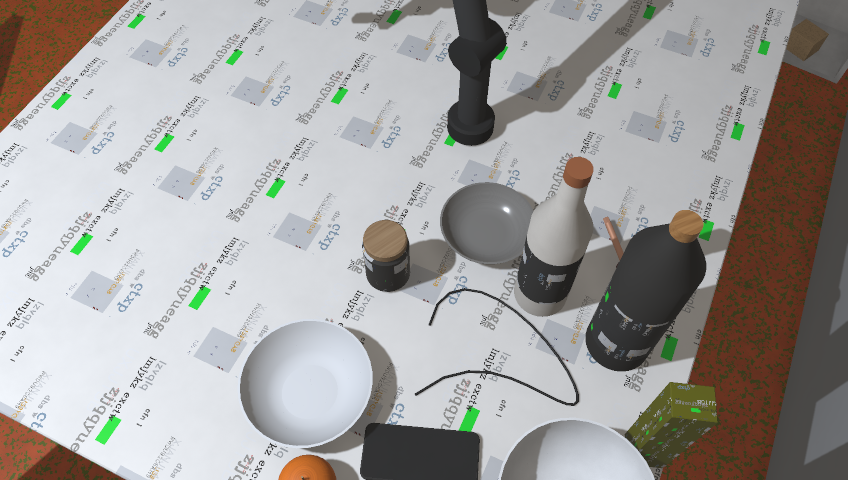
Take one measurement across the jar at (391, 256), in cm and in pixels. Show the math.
Actual size ≈ 6.2 cm
Endpoints: (363, 256), (409, 256)
Apparent size = 409 - 363 = 46 px
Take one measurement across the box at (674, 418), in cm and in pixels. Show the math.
Actual size ≈ 6.4 cm
Endpoints: (657, 397), (693, 441)
Apparent size = √((693 - 657)² + (441 - 397)²) = 57 px
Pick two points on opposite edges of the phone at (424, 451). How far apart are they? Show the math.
Actual size ≈ 14.7 cm
Endpoints: (362, 451), (478, 451)
Apparent size = 478 - 362 = 116 px
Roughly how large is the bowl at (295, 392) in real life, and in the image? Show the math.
Actual size ≈ 17.1 cm
Endpoints: (257, 431), (353, 335)
Apparent size = √((353 - 257)² + (431 - 335)²) = 136 px
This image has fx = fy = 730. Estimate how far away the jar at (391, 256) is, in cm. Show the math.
Distance from the camera = focal length × actual size / apparent size = 730 × 6.2 / 46 = 98.4 cm
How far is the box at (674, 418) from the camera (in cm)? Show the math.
Distance from the camera = focal length × actual size / apparent size = 730 × 6.4 / 57 = 82.0 cm
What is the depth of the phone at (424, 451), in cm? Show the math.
Distance from the camera = focal length × actual size / apparent size = 730 × 14.7 / 116 = 92.5 cm
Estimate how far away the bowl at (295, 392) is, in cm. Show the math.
Distance from the camera = focal length × actual size / apparent size = 730 × 17.1 / 136 = 91.8 cm
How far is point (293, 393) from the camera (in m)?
0.959
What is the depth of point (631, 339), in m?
0.888
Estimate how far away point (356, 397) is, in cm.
94.0
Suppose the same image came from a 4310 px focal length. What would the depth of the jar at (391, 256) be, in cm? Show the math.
Distance from the camera = focal length × actual size / apparent size = 4310 × 6.2 / 46 = 580.9 cm
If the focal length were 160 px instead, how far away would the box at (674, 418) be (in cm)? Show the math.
Distance from the camera = focal length × actual size / apparent size = 160 × 6.4 / 57 = 18.0 cm
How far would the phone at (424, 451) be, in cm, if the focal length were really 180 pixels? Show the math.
Distance from the camera = focal length × actual size / apparent size = 180 × 14.7 / 116 = 22.8 cm
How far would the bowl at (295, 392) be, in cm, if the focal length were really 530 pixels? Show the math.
Distance from the camera = focal length × actual size / apparent size = 530 × 17.1 / 136 = 66.6 cm
